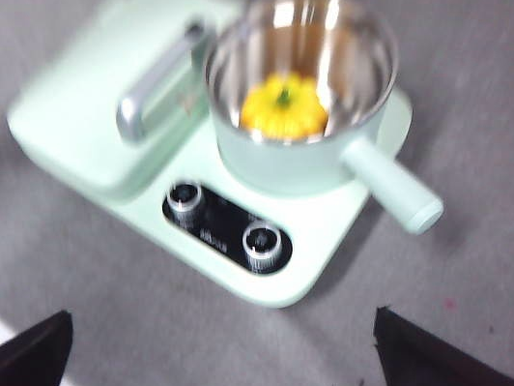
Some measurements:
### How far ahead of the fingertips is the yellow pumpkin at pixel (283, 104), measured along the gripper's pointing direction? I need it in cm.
28.9 cm.

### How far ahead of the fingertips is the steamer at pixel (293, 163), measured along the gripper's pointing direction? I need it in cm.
23.6 cm.

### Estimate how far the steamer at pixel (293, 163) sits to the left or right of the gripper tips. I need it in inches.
Right by 2.2 in.

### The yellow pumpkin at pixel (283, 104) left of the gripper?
No.

